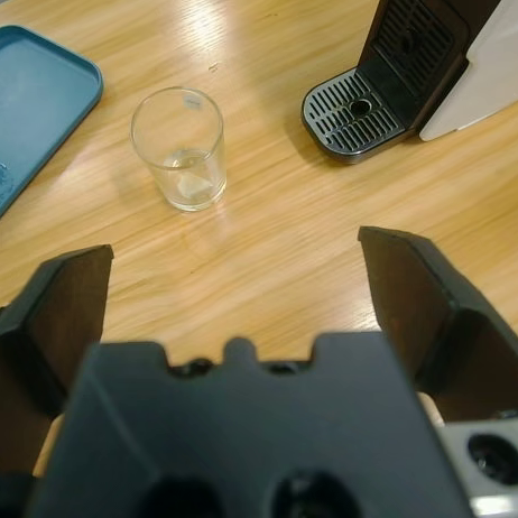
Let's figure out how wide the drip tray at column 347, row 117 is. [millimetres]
~74mm.
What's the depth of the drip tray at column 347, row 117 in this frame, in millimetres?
~315mm.
